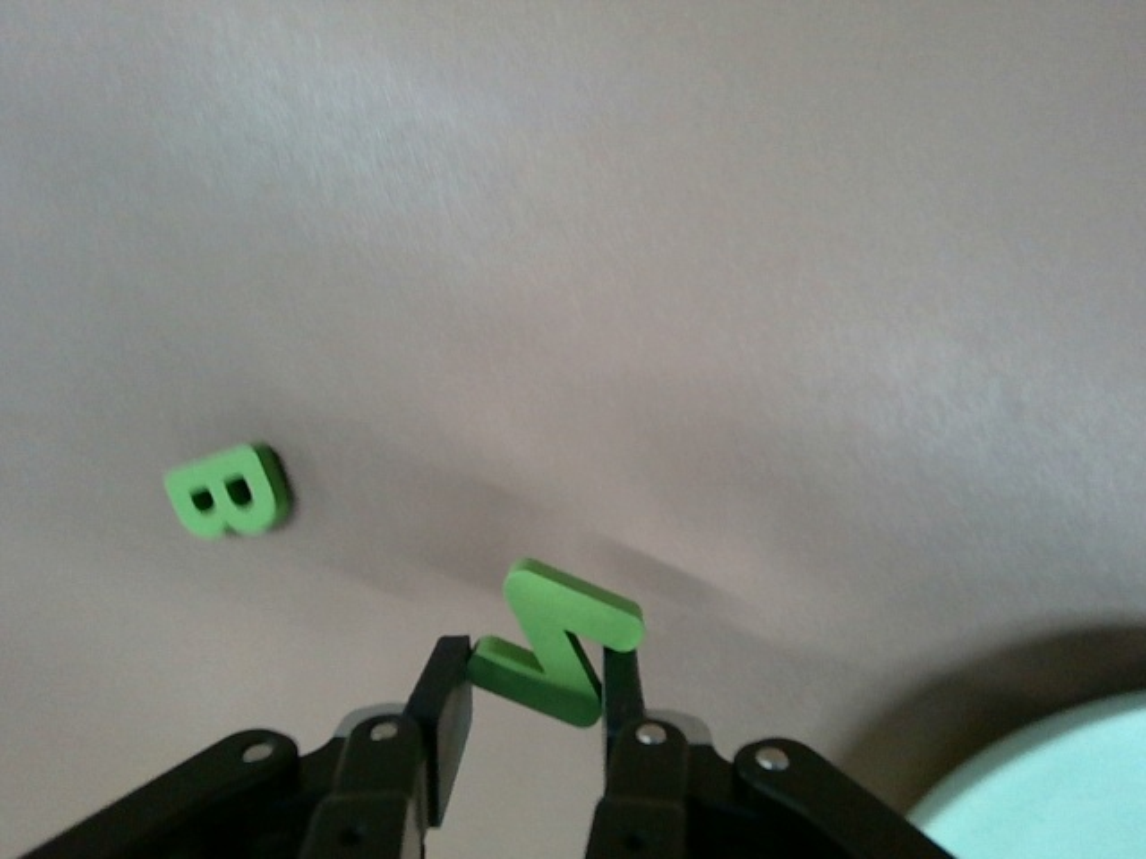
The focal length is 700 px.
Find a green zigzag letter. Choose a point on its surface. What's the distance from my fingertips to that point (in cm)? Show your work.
Where the fingertips would meet: pixel (535, 699), depth ≈ 16.4 cm
Green zigzag letter: pixel (550, 679), depth ≈ 14.7 cm
Forward = object depth − fingertip depth = 14.7 − 16.4 = -1.7 cm
Right of the fingertips ≈ 0.4 cm
Down from the fingertips ≈ -1.1 cm
Straight-line distance = √(forward² + right² + down²) = √((-1.7)² + 0.4² + (-1.1)²) = 2.1 cm
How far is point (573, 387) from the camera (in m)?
0.19
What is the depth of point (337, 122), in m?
0.19
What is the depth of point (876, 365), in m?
0.19
